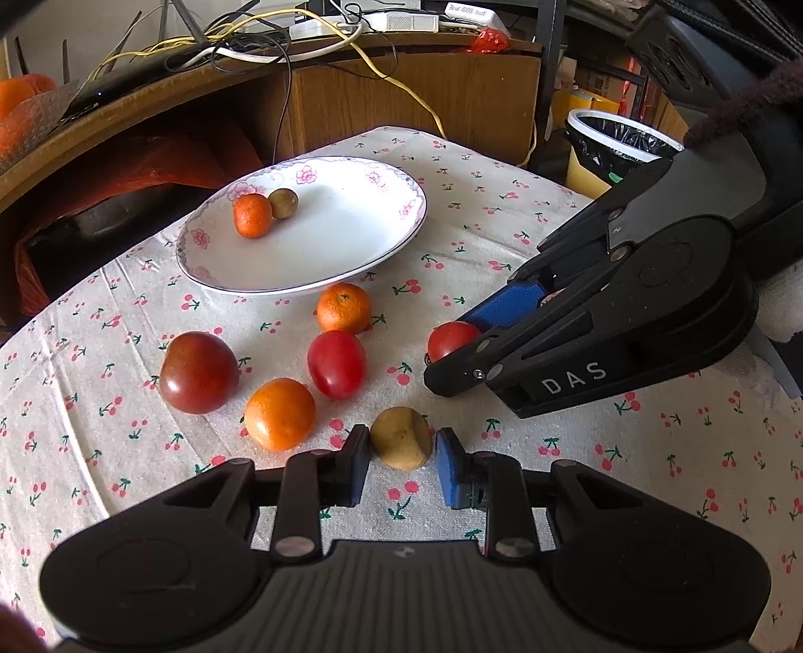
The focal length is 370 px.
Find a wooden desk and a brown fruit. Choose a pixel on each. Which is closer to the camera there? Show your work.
Wooden desk: pixel (451, 95), depth ≈ 43.1 cm
Brown fruit: pixel (401, 438), depth ≈ 14.3 cm
Comparison: 14.3 < 43.1
Answer: brown fruit
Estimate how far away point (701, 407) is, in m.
0.170
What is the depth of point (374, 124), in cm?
40.3
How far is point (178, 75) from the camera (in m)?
0.228
